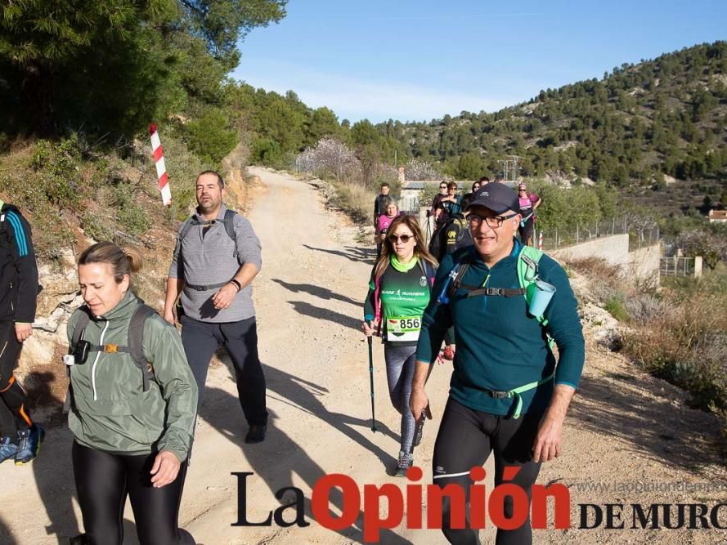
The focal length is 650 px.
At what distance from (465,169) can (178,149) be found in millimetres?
50254

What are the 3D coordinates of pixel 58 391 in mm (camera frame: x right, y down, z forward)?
(-2792, 1093, 5939)

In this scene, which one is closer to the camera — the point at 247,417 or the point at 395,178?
the point at 247,417

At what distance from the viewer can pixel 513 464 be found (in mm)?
2918

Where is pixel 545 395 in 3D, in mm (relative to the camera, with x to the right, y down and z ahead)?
(815, 548, 2898)

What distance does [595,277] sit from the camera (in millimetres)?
17918

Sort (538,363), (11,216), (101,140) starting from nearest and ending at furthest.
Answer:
(538,363)
(11,216)
(101,140)

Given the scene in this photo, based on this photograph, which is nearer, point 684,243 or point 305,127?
point 684,243

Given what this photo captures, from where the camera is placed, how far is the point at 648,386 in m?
7.77

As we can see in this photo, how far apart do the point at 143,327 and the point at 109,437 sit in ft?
1.63

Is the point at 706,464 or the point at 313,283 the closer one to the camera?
the point at 706,464

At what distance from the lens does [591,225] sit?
93.8ft

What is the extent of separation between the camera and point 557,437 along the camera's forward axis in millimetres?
2669

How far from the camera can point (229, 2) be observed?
14.6m

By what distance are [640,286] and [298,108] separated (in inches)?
1960

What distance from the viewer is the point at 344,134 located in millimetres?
55095

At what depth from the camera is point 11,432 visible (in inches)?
190

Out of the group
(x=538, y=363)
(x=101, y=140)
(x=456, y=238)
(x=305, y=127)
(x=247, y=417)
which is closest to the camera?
(x=538, y=363)

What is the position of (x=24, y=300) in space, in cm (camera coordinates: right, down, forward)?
(-235, 19, 451)

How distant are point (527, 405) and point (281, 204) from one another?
23.5 metres

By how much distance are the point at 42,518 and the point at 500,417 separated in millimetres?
3125

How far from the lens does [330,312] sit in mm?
10469

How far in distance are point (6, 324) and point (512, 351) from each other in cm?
357
